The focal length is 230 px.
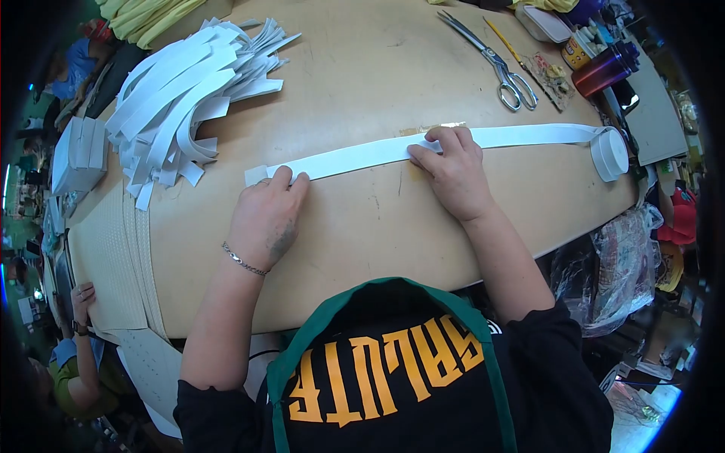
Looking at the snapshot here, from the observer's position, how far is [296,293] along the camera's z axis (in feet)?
0.94

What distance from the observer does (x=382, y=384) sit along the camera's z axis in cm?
18.1

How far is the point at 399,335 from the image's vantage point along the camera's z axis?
218 mm

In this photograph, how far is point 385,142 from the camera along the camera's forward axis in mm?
287

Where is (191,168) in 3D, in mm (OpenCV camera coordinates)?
(-261, -98, 280)

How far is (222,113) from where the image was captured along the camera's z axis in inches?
9.00

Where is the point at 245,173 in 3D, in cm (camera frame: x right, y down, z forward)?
(-15.8, -8.0, 28.6)

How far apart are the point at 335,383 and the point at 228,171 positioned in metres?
0.30

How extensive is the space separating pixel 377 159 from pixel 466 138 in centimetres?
11.5

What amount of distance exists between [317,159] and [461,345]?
10.58 inches

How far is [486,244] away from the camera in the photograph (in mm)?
241

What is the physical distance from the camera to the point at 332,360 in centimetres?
18.9

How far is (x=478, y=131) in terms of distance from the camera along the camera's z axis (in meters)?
0.28

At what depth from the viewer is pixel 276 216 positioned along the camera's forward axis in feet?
0.71

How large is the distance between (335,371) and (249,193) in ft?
0.63

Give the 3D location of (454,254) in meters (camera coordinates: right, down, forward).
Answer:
(0.124, 0.030, 0.289)
